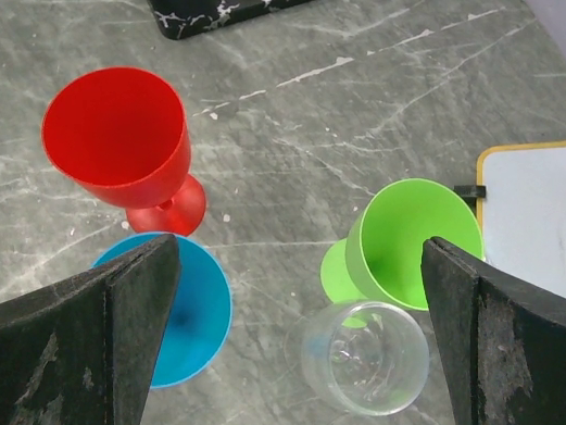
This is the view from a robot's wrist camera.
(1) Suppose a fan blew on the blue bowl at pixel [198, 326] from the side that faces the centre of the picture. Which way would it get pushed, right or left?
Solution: left
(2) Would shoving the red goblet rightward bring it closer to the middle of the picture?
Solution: yes
